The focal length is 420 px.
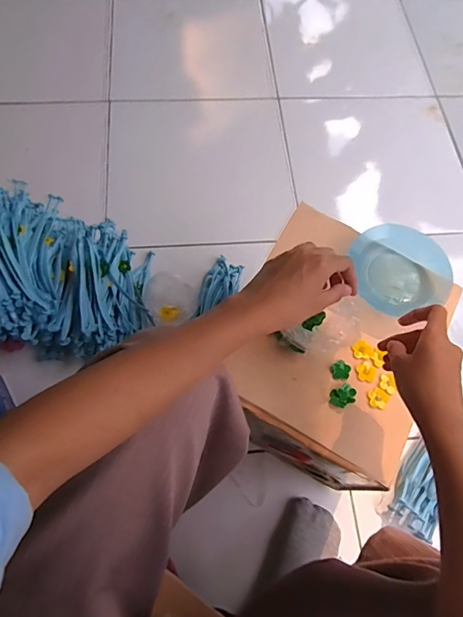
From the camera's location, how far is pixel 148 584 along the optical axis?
1.293 ft

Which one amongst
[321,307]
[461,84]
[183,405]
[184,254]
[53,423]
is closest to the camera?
[53,423]

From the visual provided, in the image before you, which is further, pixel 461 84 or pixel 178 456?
pixel 461 84

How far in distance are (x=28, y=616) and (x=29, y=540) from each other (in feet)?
0.203

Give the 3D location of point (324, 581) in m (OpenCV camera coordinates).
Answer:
(0.079, 0.231, 0.354)

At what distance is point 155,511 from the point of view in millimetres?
360

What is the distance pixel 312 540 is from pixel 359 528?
89 millimetres

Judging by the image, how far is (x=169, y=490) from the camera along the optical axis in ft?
1.190

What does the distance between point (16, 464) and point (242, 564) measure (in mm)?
480

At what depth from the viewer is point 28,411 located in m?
0.279

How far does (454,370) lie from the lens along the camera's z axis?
35.8cm

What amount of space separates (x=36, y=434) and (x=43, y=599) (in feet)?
0.568

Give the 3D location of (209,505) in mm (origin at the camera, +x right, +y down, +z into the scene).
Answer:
(-33, 302, 640)

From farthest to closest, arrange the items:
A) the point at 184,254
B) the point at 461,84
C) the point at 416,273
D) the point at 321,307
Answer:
the point at 461,84 → the point at 184,254 → the point at 416,273 → the point at 321,307

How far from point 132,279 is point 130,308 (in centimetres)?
5.2

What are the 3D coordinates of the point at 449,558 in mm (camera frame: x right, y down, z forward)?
(146, 167, 279)

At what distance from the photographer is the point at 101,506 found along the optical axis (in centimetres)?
33.7

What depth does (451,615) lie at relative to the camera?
10.39 inches

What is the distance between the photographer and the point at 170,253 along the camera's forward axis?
811 millimetres

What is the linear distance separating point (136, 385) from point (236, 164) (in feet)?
2.291

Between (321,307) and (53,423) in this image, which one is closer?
(53,423)

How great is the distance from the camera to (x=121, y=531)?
0.343m
